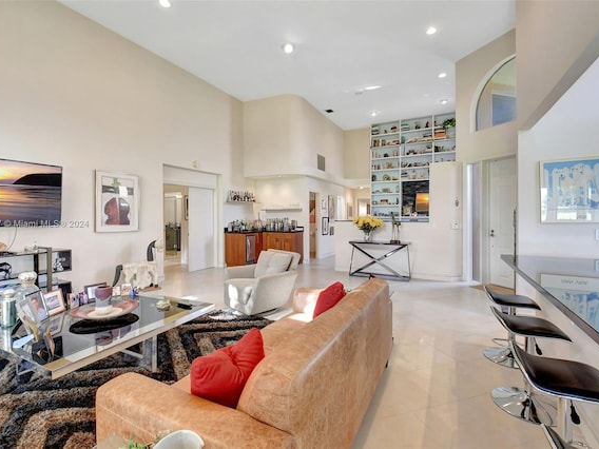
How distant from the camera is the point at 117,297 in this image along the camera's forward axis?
3028 millimetres

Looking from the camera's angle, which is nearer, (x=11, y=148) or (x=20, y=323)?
(x=20, y=323)

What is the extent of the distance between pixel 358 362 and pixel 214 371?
0.80 meters

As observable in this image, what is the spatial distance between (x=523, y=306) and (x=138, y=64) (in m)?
6.71

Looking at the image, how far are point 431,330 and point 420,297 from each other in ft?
4.59

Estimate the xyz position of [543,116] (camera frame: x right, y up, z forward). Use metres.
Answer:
(2.62, 1.16, 3.34)

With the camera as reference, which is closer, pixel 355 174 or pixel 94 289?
pixel 94 289

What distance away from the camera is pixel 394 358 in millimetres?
2755

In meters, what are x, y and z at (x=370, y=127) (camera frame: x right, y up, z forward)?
(2.43, 3.34, 10.45)

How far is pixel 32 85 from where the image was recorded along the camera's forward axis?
4.11 m

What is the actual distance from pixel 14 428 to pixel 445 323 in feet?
12.9

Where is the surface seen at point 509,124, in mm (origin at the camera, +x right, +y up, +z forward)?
(3381, 1606, 4979)

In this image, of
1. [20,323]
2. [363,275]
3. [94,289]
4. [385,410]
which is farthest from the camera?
[363,275]

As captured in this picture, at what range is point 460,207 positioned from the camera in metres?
5.93

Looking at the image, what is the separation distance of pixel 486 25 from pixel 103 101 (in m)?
6.40

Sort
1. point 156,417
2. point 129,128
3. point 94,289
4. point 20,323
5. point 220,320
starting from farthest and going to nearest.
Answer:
point 129,128
point 220,320
point 94,289
point 20,323
point 156,417

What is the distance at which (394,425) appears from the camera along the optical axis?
6.18ft

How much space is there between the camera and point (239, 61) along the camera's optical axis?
20.4 feet

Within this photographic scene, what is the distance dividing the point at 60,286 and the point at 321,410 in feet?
14.8

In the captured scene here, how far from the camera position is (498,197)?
5.55m

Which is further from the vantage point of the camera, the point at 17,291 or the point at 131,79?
the point at 131,79

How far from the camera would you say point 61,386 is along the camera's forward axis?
2165mm

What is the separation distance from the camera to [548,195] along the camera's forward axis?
3467 mm
